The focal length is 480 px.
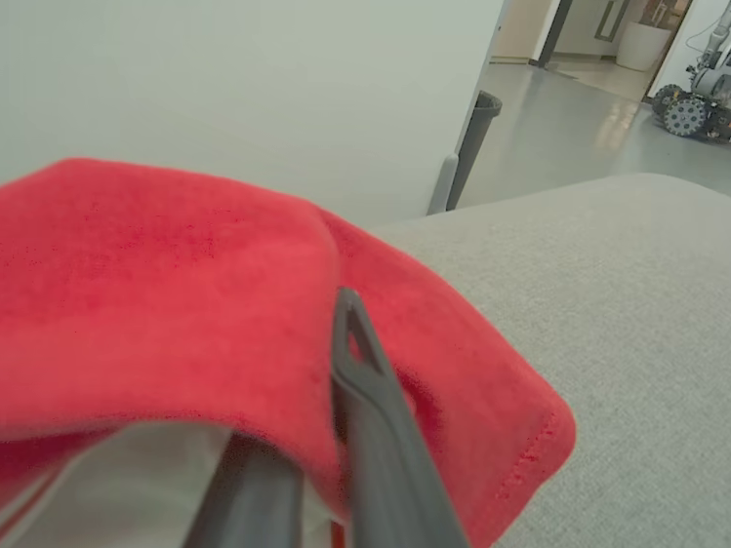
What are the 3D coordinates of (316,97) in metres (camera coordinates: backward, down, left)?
(-0.765, -0.287, 0.079)

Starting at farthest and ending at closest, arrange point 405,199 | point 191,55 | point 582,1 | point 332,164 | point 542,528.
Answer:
point 582,1, point 405,199, point 332,164, point 191,55, point 542,528

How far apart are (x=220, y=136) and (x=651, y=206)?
57.4 centimetres

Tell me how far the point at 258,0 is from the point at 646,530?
0.675 m

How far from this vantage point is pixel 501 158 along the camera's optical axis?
201.7 centimetres

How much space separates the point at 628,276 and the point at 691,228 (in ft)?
0.634

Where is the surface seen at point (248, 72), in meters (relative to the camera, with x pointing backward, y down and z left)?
(-0.662, -0.290, 0.167)

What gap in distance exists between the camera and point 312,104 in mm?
768

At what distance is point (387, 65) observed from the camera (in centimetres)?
82.7

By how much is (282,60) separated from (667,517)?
0.672 m

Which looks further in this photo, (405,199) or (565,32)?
(565,32)

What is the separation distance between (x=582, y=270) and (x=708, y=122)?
294.7 cm

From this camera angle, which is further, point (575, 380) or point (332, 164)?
point (332, 164)

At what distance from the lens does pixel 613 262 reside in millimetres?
465

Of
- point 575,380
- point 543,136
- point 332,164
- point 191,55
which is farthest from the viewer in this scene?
point 543,136

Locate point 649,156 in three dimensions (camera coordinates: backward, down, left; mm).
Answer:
(-2448, -570, -1362)

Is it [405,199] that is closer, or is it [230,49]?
[230,49]

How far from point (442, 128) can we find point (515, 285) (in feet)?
2.276

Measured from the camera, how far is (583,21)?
3860 millimetres

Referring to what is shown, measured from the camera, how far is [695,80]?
108.37 inches

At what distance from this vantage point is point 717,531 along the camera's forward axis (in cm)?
25.5

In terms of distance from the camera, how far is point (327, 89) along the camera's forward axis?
2.526 feet

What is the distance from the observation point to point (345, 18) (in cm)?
72.1
